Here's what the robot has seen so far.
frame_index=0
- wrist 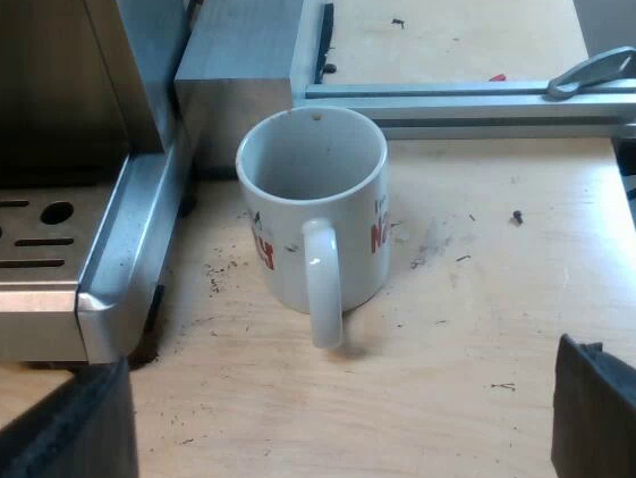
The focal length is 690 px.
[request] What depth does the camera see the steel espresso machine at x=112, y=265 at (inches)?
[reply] 15.3 in.
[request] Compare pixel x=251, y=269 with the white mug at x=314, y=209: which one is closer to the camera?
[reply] The white mug at x=314, y=209.
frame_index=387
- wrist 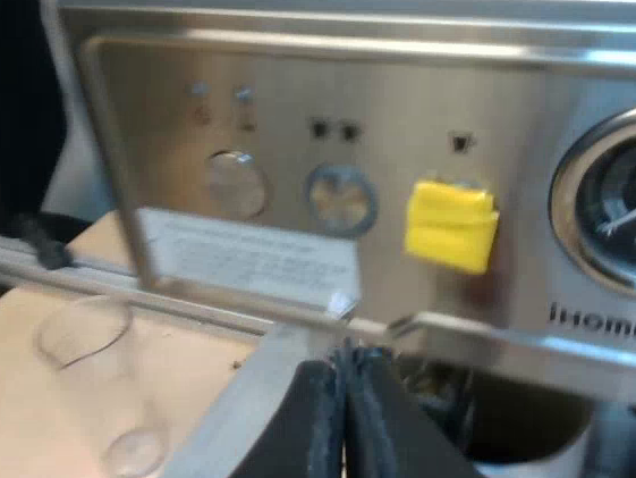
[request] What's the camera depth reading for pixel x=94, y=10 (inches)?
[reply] 7.1 in.
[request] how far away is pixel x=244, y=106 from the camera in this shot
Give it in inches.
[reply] 7.0 in.
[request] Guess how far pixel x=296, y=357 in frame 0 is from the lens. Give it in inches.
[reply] 15.8 in.
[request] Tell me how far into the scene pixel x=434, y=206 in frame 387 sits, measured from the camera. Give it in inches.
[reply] 6.5 in.
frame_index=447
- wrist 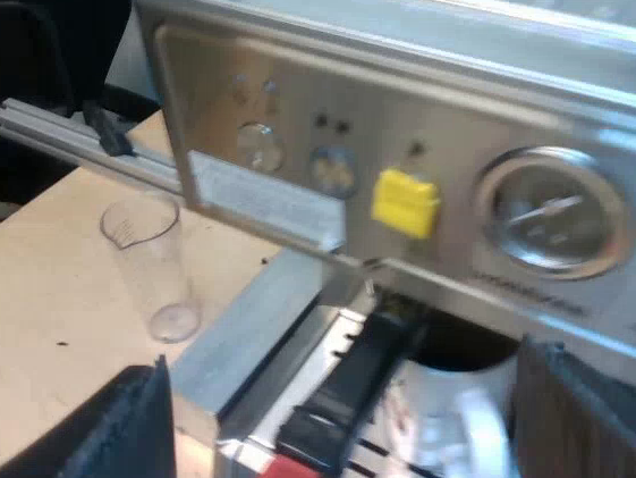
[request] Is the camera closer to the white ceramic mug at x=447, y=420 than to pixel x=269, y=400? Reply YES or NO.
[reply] YES.
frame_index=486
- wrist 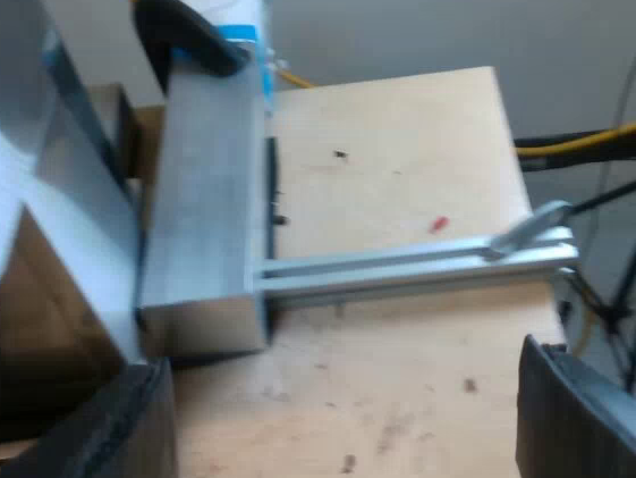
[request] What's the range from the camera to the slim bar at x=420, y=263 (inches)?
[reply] 21.2 in.
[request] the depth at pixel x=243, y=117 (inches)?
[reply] 23.2 in.
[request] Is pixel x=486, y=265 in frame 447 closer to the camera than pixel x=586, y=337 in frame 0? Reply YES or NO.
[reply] YES.
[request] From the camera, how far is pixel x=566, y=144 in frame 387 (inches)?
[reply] 5.9 in.
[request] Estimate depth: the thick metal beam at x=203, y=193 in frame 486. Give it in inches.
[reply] 21.3 in.
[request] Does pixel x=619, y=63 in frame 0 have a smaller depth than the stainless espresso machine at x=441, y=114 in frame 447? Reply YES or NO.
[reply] NO.
